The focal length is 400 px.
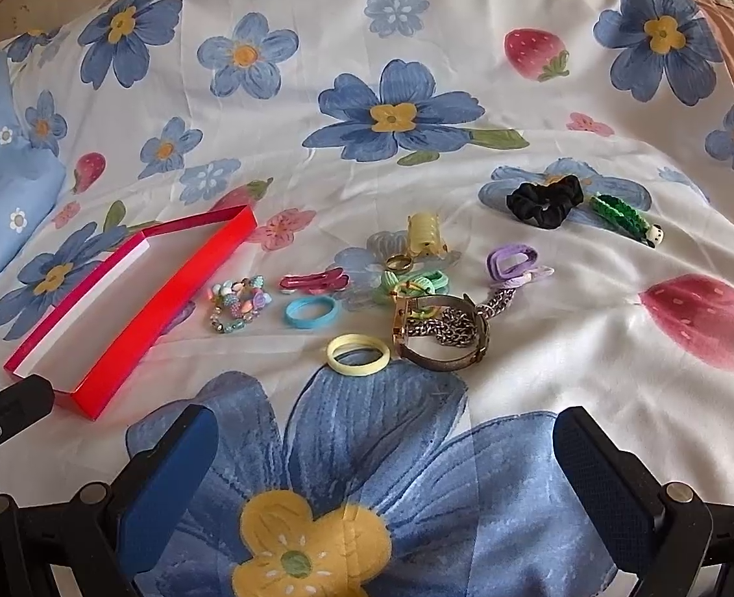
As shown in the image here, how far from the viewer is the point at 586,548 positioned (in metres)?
0.126

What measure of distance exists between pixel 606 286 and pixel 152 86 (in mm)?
792

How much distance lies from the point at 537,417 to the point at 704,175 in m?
0.526

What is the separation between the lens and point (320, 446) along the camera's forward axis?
0.191m

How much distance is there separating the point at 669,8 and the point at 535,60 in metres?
0.302

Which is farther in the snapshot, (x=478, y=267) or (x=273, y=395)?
(x=478, y=267)

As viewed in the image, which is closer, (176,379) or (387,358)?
(387,358)

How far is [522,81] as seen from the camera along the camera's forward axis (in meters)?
0.567

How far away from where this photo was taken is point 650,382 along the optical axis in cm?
17.9

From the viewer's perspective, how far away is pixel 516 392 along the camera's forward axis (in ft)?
0.624

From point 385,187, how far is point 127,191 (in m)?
0.501

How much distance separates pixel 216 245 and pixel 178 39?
1.640 feet

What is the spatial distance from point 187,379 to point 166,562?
0.131 m

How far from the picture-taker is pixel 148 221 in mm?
561

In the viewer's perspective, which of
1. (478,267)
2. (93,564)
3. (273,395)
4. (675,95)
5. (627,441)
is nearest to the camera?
(93,564)

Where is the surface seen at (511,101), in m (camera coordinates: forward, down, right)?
(0.559, -0.317, 0.230)

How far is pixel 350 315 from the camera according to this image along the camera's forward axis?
28.5cm

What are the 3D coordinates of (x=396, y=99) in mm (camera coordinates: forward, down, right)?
(610, -334, 48)

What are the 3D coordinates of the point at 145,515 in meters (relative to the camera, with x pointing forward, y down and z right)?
(0.065, 0.045, -0.047)

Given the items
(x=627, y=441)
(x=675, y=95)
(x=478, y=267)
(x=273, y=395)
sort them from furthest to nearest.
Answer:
(x=675, y=95)
(x=478, y=267)
(x=273, y=395)
(x=627, y=441)

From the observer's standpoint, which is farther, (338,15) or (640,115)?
(338,15)

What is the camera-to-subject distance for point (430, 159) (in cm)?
48.0

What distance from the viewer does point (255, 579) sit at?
14.5 cm
